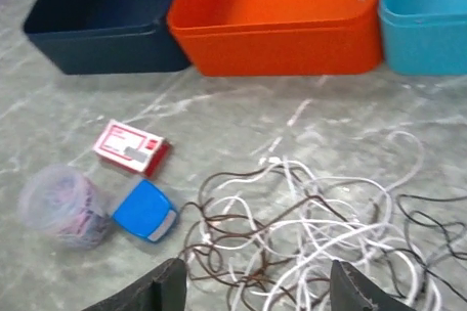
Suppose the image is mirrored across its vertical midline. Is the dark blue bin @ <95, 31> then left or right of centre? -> right
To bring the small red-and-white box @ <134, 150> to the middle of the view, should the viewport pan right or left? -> left
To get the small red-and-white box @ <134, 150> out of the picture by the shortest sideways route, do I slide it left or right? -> left
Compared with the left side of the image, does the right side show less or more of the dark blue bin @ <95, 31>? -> less
